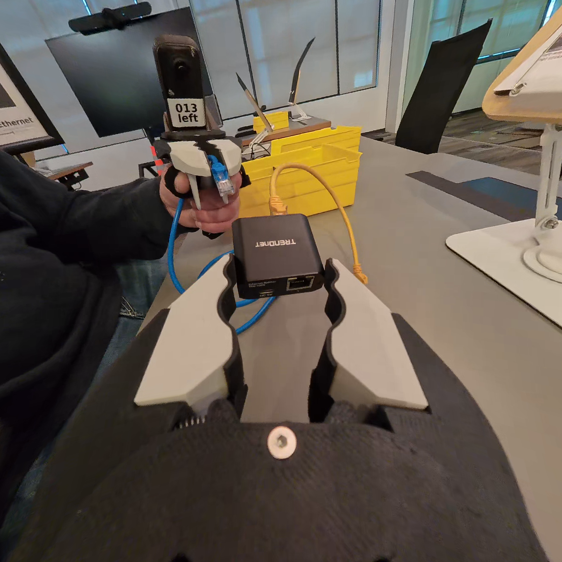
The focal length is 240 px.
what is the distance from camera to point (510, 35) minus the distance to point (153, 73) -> ~121 centimetres
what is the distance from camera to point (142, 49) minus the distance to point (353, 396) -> ~272 centimetres
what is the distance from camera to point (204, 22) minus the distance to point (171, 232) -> ~337 centimetres
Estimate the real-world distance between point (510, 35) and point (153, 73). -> ~601 centimetres
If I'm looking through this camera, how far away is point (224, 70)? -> ~401 centimetres
